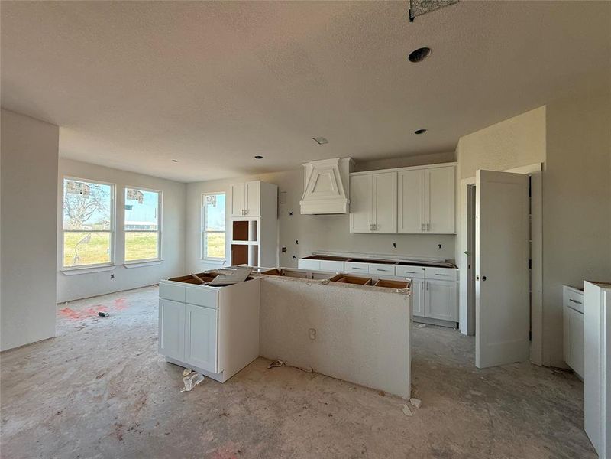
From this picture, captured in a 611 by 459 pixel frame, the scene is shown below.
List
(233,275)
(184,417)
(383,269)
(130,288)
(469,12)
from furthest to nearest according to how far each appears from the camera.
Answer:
(130,288) → (383,269) → (233,275) → (184,417) → (469,12)

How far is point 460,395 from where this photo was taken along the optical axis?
6.57ft

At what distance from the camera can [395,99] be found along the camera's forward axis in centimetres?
234

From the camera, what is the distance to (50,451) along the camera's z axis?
148 cm

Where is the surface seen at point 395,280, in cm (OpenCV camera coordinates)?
(91, 52, 238)

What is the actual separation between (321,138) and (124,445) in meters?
3.58

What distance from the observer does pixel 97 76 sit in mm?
2008

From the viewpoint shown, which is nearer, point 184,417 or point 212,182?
point 184,417

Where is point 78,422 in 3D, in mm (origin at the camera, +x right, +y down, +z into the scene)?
(-1655, 1404, 1705)

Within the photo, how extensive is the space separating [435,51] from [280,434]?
2.92 metres

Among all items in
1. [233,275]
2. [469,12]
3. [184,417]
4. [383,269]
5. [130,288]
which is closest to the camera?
[469,12]

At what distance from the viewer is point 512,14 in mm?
1407

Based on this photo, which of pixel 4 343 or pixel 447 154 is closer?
pixel 4 343

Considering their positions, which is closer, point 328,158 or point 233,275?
point 233,275

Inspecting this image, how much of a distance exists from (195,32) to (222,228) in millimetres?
4989

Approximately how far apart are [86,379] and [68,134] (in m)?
3.17

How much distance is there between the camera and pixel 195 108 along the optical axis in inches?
99.3

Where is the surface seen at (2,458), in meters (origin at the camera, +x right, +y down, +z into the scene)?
(-1.84, 1.39, 1.42)

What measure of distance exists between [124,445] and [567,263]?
4.06 m

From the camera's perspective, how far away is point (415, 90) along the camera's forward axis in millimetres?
2186

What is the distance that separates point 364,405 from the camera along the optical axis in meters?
1.89

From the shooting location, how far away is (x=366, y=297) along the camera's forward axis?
6.98 feet

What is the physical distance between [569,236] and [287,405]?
3.16 metres
